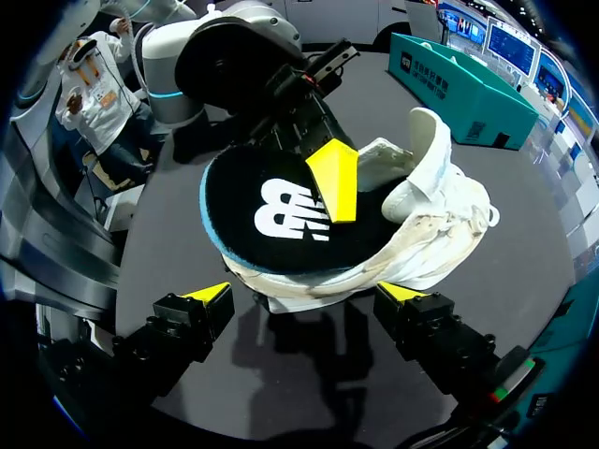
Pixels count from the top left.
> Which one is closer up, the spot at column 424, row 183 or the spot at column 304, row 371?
The closer one is the spot at column 424, row 183.
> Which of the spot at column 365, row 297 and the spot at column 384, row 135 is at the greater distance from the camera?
The spot at column 384, row 135 lies farther out.
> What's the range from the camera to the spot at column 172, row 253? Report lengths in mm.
About 223 mm.
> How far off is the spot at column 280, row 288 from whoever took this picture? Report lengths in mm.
Somewhere near 113 mm.
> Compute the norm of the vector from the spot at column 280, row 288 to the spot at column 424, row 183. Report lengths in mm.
Straight line: 97 mm.
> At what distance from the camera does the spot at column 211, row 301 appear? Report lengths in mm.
79 mm, roughly.
